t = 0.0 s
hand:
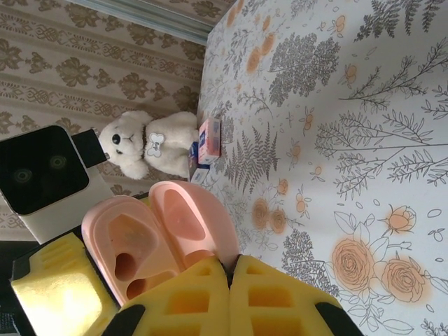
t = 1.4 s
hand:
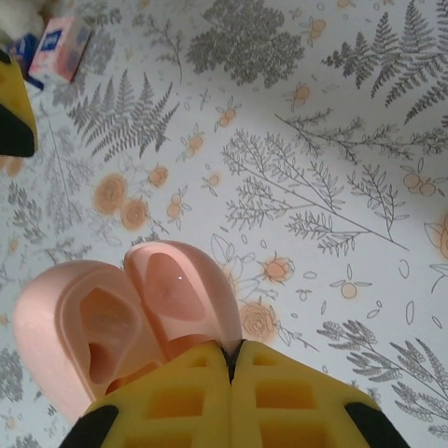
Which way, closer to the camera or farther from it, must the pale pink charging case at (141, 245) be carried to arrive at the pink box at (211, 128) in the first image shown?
farther
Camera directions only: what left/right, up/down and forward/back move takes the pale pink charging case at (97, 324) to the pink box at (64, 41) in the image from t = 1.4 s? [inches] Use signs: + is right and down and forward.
-5.9, -9.1, +12.5
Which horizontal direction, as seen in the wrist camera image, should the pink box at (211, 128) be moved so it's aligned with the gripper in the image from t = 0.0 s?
right
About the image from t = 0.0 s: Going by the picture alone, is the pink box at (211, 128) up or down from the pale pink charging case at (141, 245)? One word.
up
